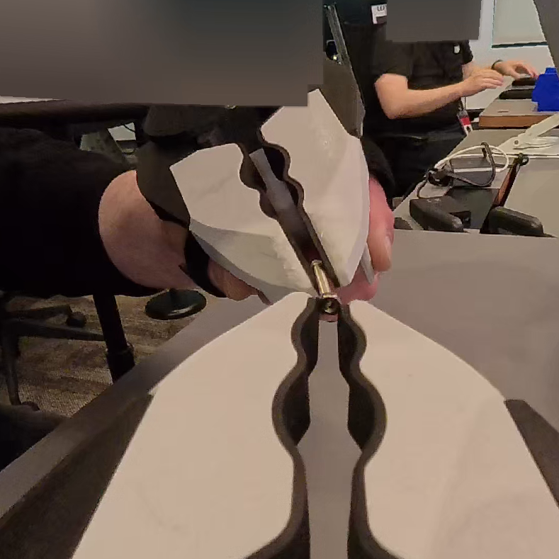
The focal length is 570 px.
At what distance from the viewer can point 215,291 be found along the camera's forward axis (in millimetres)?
231

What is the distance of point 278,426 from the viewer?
0.088 meters

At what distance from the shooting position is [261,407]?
9.2 centimetres

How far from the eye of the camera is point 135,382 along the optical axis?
1.212 feet

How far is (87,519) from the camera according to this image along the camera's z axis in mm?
74

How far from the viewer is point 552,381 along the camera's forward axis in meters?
0.319
